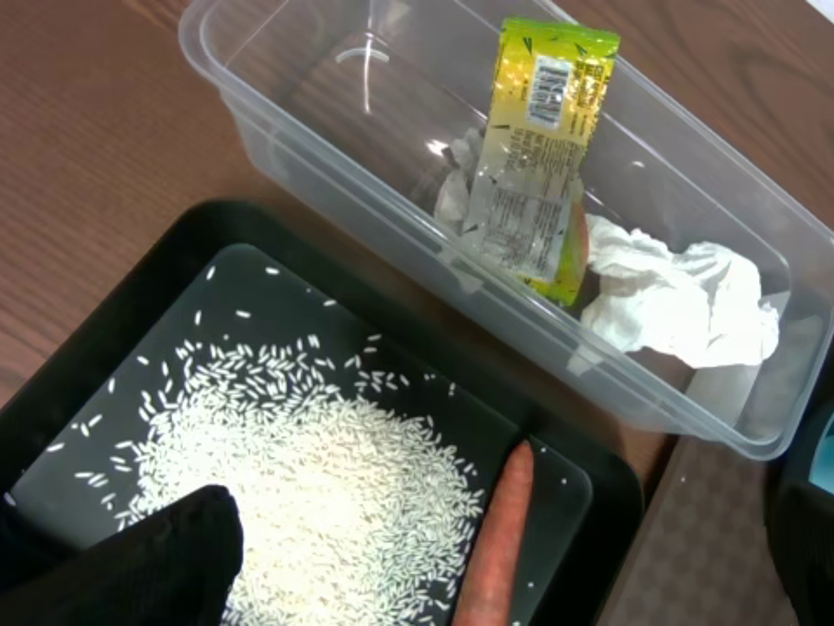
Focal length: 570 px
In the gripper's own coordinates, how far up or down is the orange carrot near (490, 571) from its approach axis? It's 6.6 inches down.
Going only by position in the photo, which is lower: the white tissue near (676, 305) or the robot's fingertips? In the photo, the robot's fingertips appear lower than the white tissue near (676, 305).
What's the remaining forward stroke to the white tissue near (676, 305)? The white tissue near (676, 305): 8.1 inches.
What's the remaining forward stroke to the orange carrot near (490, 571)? The orange carrot near (490, 571): 5.0 inches.
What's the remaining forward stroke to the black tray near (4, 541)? The black tray near (4, 541): 4.0 inches.
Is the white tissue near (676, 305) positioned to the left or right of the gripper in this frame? That's right.
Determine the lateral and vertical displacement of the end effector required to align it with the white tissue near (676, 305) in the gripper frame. It's 3.8 inches right and 2.3 inches down.
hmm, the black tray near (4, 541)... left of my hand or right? Left, judging by the image.
